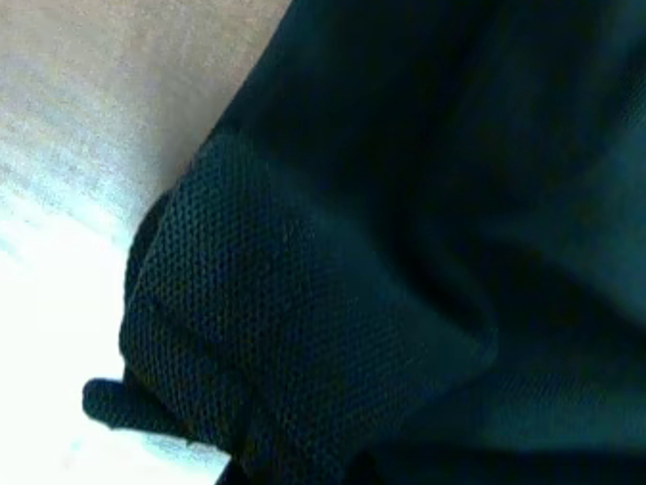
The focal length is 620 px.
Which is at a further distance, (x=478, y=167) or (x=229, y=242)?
(x=478, y=167)

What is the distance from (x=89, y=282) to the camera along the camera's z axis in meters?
0.13

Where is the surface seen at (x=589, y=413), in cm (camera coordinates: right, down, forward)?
(6.1, 3.9, 14.6)

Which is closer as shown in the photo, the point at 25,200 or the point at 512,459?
the point at 25,200

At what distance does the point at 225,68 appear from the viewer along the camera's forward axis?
12.9 cm

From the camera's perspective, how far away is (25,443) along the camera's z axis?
0.13 meters

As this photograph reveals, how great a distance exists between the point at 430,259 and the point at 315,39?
0.05m

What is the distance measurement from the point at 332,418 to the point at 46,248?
0.08 meters

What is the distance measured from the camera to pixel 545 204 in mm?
139

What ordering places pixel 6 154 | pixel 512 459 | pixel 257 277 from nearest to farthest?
pixel 257 277 < pixel 6 154 < pixel 512 459

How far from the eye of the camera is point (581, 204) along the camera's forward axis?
0.459ft

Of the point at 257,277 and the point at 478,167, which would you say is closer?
the point at 257,277

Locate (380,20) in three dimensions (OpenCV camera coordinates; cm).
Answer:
(1.2, -4.6, 12.9)

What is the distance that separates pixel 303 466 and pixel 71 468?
0.262 feet

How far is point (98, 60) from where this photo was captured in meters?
0.12

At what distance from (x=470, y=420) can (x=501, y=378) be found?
12 millimetres

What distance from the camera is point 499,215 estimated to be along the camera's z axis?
0.454ft

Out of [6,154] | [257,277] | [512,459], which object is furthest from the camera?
[512,459]

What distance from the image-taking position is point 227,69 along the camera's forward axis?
0.13 metres

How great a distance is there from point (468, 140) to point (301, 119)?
36mm

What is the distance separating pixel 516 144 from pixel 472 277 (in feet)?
0.10

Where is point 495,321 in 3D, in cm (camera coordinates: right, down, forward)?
(3.8, 1.7, 13.9)

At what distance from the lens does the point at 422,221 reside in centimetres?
13.4
